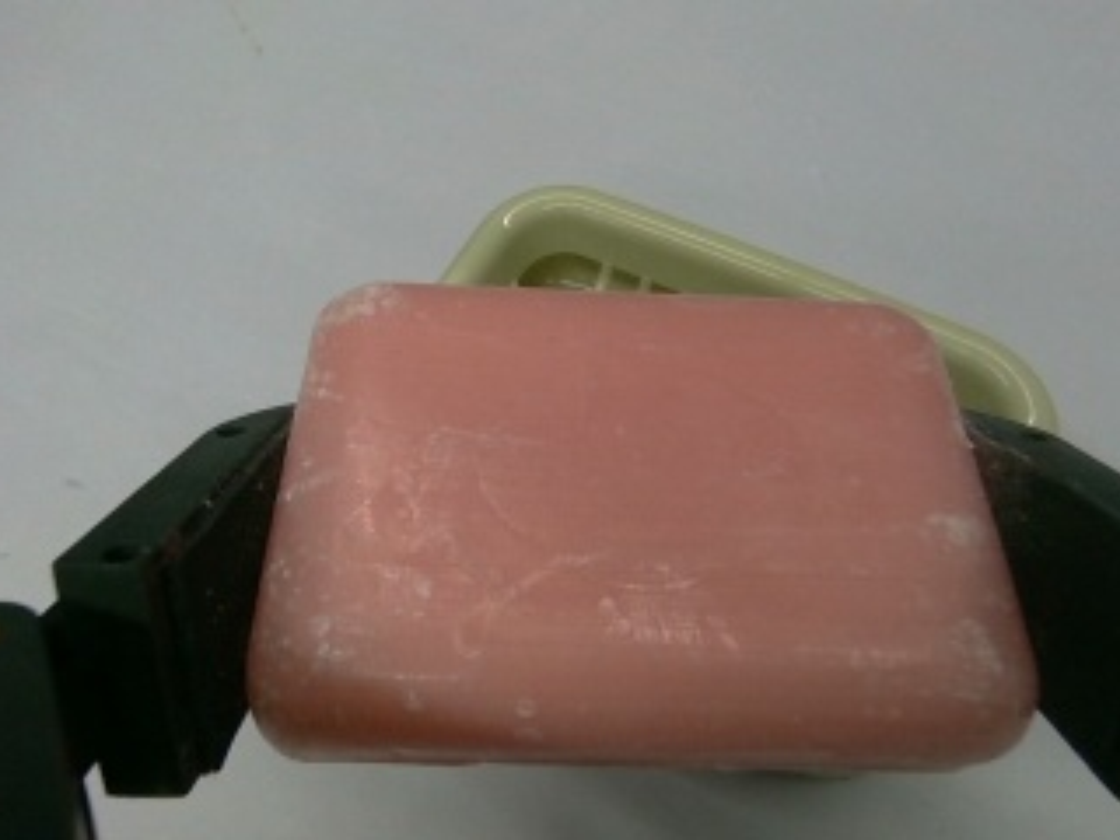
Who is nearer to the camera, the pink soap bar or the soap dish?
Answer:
The pink soap bar is closer.
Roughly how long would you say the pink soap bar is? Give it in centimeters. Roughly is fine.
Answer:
7 cm end to end.
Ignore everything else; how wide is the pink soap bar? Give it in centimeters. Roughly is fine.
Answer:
That'd be about 5 cm.
